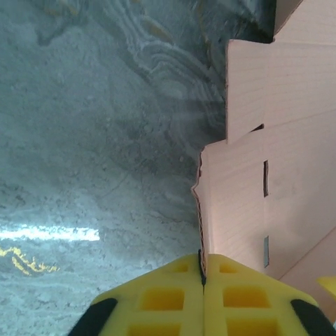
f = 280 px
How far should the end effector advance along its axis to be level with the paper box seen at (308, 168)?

Roughly 9.5 cm.

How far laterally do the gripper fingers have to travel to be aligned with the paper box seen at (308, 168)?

Looks like 6.9 cm right.

